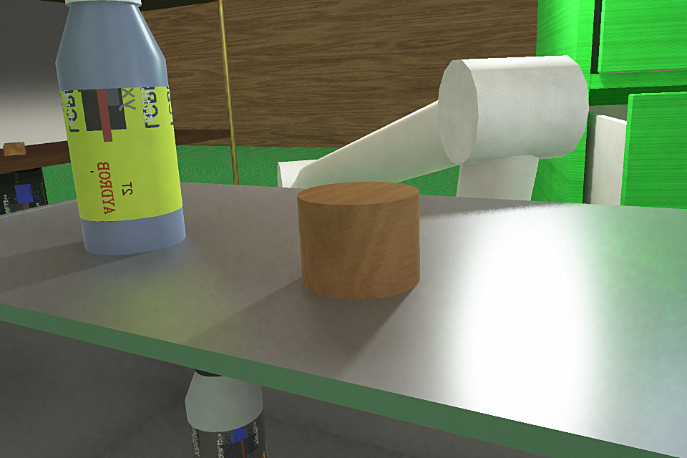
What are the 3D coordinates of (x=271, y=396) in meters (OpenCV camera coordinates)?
(-0.055, 0.129, 0.441)

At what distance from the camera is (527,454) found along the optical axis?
13.86 inches

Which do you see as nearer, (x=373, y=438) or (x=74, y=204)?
(x=74, y=204)

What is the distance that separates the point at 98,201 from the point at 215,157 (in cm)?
363.2

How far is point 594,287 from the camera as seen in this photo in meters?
0.19

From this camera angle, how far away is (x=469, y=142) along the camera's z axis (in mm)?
367

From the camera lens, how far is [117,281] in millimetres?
213

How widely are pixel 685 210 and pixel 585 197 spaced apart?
1.060 ft

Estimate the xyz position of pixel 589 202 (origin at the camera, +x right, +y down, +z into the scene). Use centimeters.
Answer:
(24.6, -2.6, 57.3)

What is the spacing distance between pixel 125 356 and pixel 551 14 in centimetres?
59.5

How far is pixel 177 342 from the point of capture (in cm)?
16.0

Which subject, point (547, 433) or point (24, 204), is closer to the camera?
point (547, 433)

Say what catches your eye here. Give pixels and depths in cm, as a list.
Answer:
- cylinder (359, 239): 18.0 cm

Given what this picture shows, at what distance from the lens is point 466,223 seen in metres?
0.28

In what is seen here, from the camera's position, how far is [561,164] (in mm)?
606

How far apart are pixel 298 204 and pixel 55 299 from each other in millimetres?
90

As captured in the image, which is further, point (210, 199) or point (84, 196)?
point (210, 199)

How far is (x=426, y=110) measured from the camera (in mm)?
447
